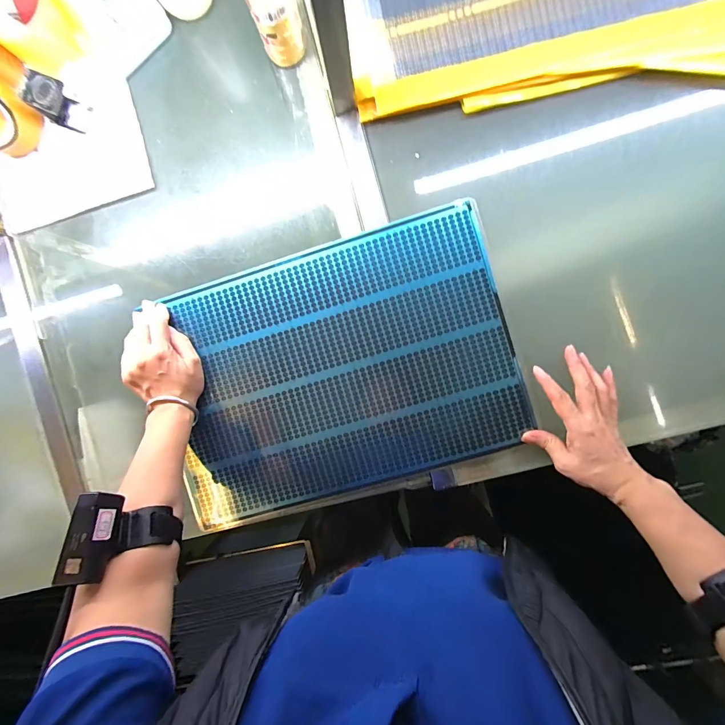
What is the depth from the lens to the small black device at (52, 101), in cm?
41.5
